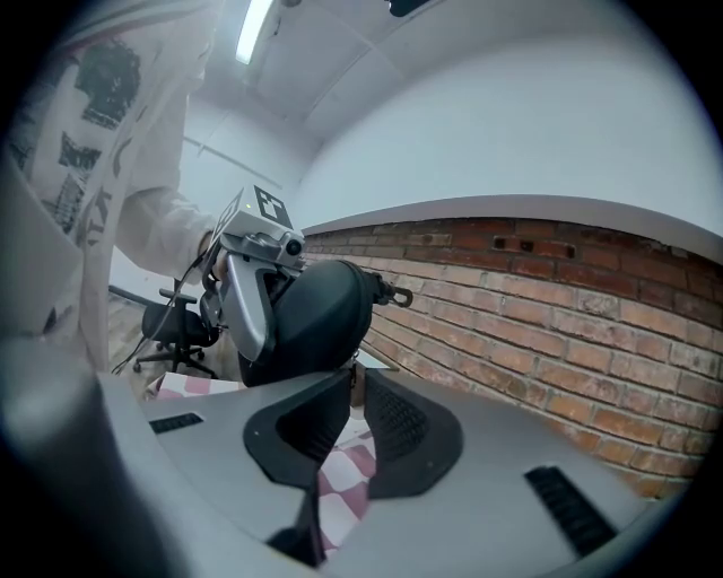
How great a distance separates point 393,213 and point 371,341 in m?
0.489

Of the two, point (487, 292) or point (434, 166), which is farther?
point (434, 166)

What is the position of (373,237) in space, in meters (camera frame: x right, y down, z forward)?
(0.052, -0.246, 0.822)

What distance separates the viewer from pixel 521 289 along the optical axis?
0.335 meters

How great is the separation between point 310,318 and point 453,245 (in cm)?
54.7

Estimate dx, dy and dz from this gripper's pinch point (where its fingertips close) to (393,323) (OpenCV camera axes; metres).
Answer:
(0.115, 0.073, 0.478)

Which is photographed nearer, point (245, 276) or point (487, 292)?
point (245, 276)

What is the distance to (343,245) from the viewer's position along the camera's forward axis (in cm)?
100.5

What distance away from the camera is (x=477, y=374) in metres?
0.351

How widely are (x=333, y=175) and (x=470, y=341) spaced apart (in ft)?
4.485

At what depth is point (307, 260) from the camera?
4.434 feet

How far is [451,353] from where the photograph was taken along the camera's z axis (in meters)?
0.416

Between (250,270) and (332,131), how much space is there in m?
3.077

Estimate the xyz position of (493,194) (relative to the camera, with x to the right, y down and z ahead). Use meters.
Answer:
(0.308, -0.220, 0.318)

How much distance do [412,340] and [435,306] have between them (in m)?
0.126

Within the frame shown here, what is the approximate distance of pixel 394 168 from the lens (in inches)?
24.40

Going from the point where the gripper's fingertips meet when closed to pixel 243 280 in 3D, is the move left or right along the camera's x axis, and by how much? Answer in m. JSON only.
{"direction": "left", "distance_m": 0.082}

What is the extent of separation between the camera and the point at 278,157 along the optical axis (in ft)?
6.568

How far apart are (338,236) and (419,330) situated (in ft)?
2.700

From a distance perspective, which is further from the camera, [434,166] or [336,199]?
[336,199]

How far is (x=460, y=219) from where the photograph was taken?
0.509 metres

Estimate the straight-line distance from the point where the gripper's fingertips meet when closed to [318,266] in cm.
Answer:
7.1

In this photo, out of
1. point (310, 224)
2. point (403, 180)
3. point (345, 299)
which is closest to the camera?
point (345, 299)

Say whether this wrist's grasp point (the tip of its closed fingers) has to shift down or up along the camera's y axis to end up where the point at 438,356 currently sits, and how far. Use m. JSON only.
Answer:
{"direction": "down", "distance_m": 0.140}

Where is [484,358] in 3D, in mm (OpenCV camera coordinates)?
(299, 175, 353)

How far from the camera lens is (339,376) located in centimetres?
9.8

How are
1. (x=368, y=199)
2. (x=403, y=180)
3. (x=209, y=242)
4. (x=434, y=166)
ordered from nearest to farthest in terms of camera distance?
(x=209, y=242) → (x=434, y=166) → (x=403, y=180) → (x=368, y=199)
